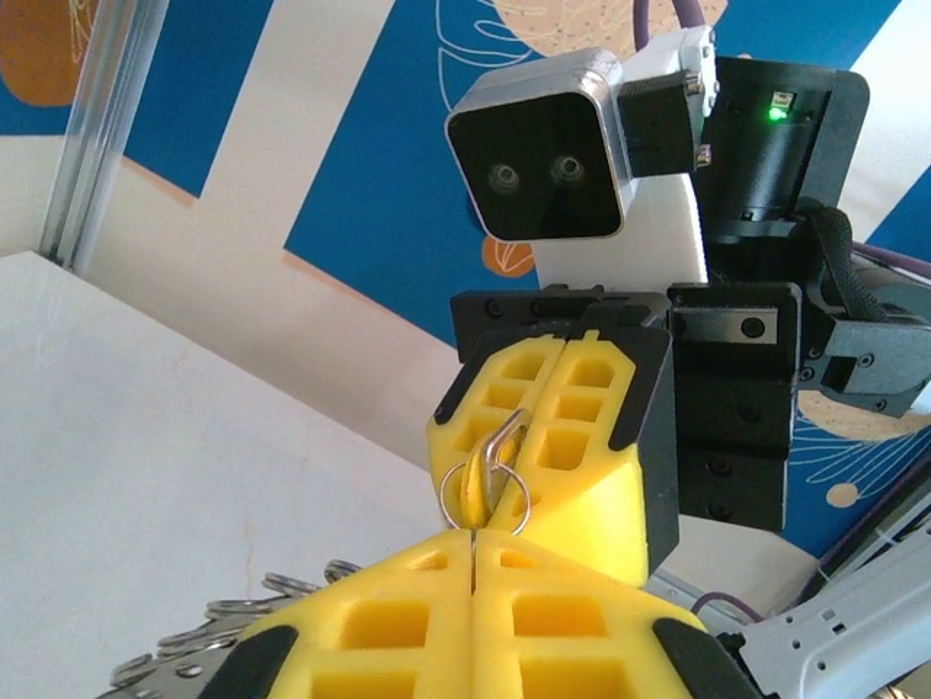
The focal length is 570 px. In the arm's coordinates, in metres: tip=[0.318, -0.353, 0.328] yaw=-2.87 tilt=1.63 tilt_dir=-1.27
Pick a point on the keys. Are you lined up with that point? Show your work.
Keys: at (474, 498)
Spot straight below the gripper: below the picture
Gap right in the picture ~ 0.001 m
Gap up in the picture ~ 0.023 m
Picture right, in the arm's axes = (cos(yaw), sin(yaw)) = (cos(-2.87), sin(-2.87)) = (-0.963, -0.268)
Picture up, in the arm's axes = (-sin(yaw), cos(yaw)) = (0.268, -0.963)
Move = gap right * picture right + gap up * picture up = 0.001 * (-0.963, -0.268) + 0.023 * (0.268, -0.963) = (0.005, -0.022) m
New position = tip + move = (0.318, -0.353) + (0.005, -0.022) = (0.323, -0.375) m
Length of the move = sqrt(0.005**2 + (-0.022)**2) = 0.023 m
Lined up (within 0.02 m)? 0.023 >= 0.02, so no
